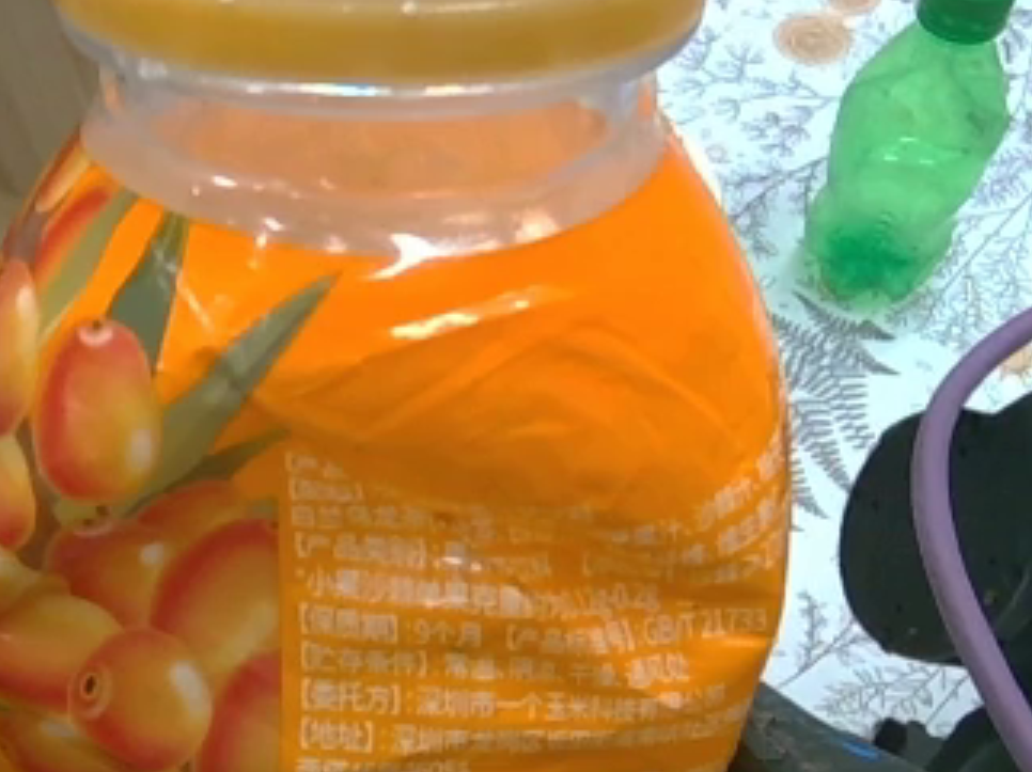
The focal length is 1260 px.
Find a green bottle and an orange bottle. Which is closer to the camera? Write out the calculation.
Green bottle: at (924, 110), depth ~ 47.0 cm
Orange bottle: at (354, 520), depth ~ 7.7 cm
Depths: 7.7 < 47.0
Closer: orange bottle
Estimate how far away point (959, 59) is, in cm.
45.4
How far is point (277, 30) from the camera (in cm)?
6.7
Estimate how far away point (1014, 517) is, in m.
0.254
